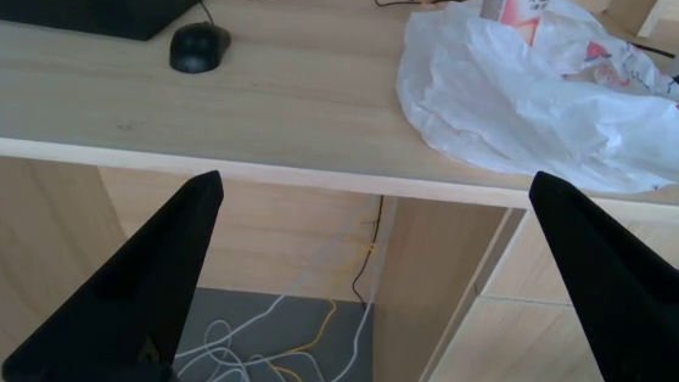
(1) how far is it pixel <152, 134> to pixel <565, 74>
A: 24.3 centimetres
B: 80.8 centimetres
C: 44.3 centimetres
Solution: C: 44.3 centimetres
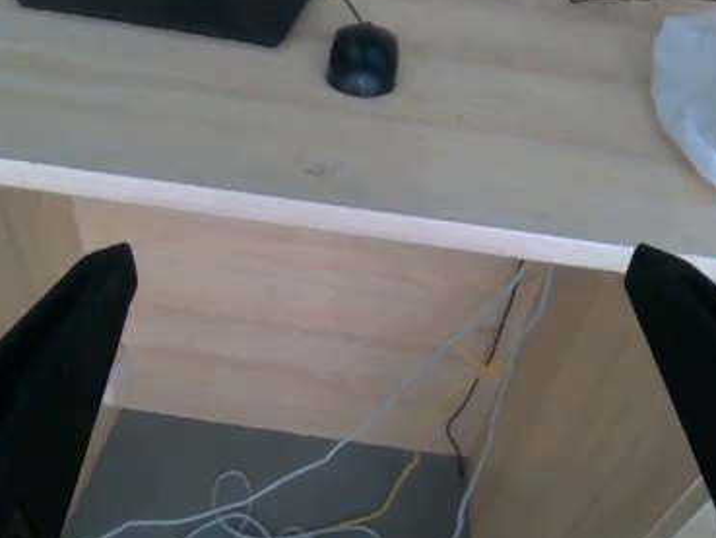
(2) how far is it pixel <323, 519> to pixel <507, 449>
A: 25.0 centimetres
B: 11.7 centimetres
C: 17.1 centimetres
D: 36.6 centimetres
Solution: D: 36.6 centimetres
